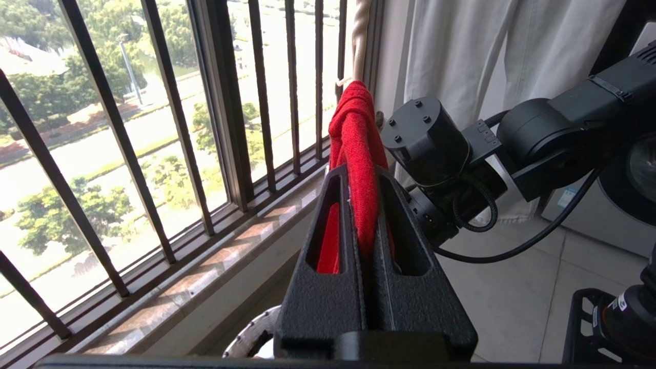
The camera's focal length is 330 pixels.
Comparing the surface at x=634, y=224 with the stone ledge @ x=205, y=255, the nearer to the camera is the stone ledge @ x=205, y=255.
The surface at x=183, y=17 is at a depth of 75 cm.
Along the optical axis, the surface at x=262, y=286 lies beyond the surface at x=88, y=145 by 52 cm.
From the viewpoint, the surface at x=278, y=185 is farther than the surface at x=42, y=21 by approximately 64 cm.
